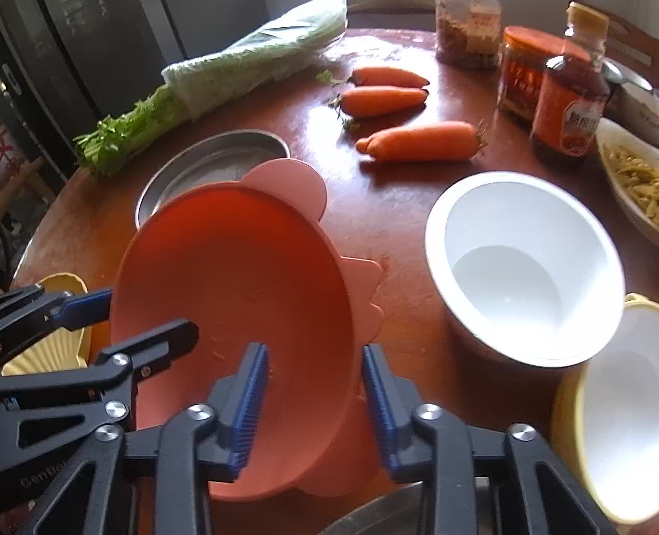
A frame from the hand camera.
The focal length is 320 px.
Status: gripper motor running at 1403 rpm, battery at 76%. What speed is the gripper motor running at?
The gripper motor is running at 1403 rpm.
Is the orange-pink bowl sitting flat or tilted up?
Tilted up
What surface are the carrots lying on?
They are lying on a shiny reddish-brown table.
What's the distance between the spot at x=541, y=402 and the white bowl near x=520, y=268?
about 8.4 cm
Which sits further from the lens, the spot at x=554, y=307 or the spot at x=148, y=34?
the spot at x=148, y=34
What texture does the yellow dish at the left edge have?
It has ridges that fan out like a seashell.
